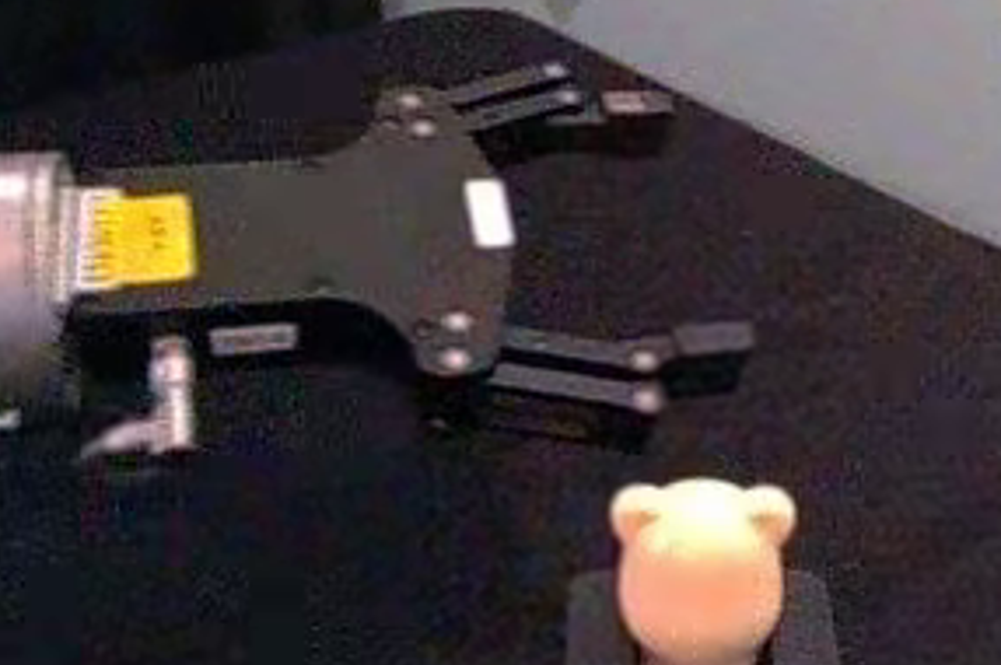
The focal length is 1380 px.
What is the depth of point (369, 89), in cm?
72.6
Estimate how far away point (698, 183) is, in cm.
62.2
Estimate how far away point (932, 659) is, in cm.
36.7
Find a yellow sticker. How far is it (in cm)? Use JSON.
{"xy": [145, 236], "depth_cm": 30.2}
